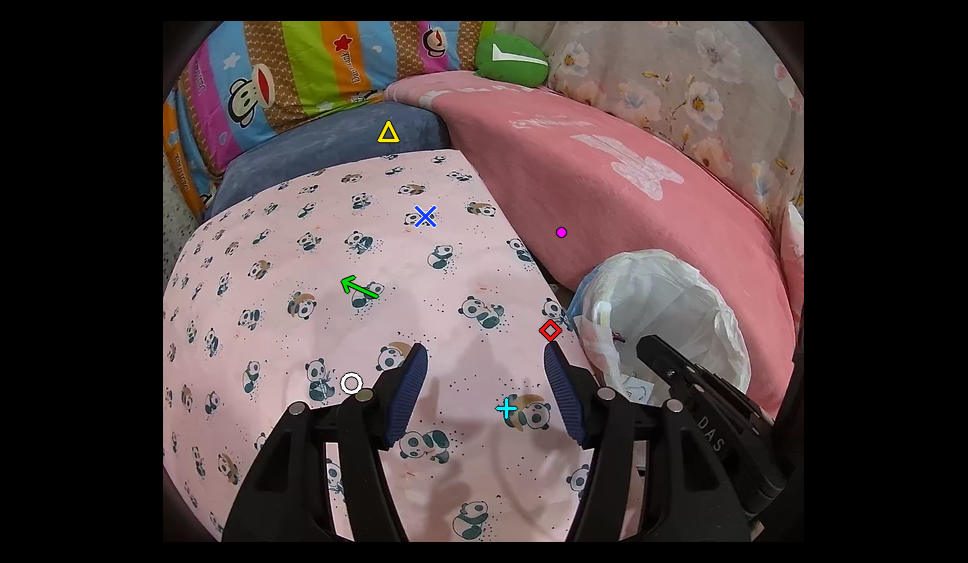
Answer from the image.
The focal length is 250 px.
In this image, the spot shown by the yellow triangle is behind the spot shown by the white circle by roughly 385mm.
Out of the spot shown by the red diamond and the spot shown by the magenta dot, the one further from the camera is the spot shown by the magenta dot.
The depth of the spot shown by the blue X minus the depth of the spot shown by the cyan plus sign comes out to 116mm.
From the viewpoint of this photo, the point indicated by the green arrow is 208mm away.
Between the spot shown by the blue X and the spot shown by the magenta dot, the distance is 263mm.
